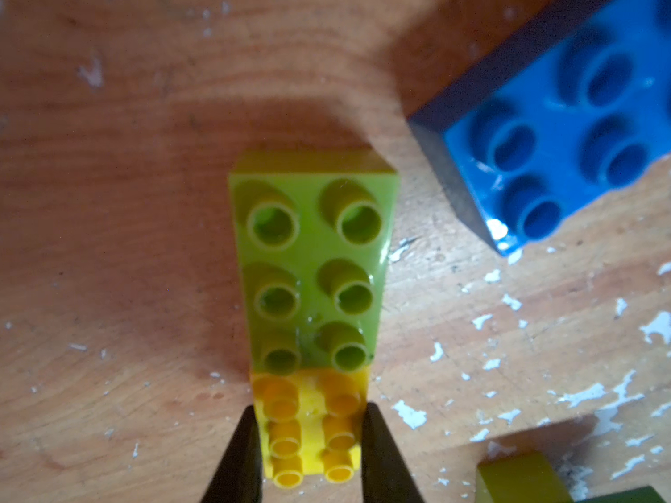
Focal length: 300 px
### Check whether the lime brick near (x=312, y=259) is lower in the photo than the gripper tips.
no

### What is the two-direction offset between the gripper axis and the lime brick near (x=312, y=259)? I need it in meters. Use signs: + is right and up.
+0.000, +0.058

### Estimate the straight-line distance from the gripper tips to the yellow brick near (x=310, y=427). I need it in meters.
0.007

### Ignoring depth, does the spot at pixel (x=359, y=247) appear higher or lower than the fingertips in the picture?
higher

